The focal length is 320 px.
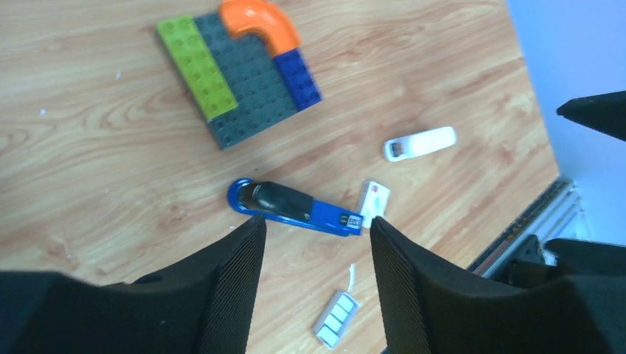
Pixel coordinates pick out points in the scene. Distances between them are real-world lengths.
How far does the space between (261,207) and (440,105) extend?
0.350 metres

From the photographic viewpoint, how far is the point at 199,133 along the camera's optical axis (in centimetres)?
31.5

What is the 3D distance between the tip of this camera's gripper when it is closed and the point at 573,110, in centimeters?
17.4

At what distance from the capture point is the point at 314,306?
0.365 m

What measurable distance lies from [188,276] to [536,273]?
1.918ft

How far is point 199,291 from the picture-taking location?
6.8 cm

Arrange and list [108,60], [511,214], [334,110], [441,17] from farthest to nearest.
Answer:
[511,214], [441,17], [334,110], [108,60]

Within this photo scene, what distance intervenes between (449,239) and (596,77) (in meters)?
0.436

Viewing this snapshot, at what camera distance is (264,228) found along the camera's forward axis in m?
0.155

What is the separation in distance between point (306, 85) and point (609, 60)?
58.0 centimetres

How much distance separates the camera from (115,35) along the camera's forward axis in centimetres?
28.3

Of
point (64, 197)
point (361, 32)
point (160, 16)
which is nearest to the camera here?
point (64, 197)

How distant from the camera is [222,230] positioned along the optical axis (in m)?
0.320

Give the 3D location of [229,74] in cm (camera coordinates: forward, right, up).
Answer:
(32.3, -9.0, 10.8)

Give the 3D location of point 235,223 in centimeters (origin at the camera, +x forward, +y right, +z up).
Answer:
(32.7, -8.5, -4.4)

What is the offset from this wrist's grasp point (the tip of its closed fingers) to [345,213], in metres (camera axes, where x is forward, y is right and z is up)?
(0.197, 0.030, -0.018)

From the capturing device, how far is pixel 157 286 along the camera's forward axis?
0.209 feet

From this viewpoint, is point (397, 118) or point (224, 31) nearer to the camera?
point (224, 31)

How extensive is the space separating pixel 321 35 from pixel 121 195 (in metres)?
0.286

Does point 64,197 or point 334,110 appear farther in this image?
point 334,110

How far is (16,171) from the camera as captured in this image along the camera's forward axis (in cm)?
24.5

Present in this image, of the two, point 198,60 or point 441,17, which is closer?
point 198,60

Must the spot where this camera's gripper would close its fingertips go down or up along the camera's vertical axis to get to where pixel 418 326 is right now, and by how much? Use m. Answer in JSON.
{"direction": "down", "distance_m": 0.017}

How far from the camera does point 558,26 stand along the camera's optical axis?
59.4cm

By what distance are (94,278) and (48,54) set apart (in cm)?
18.9

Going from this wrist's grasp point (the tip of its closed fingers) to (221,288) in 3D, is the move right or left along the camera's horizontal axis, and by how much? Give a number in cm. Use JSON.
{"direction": "left", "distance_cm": 2.5}

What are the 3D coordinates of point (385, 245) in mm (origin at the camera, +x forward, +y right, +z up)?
(115, 24, -23)
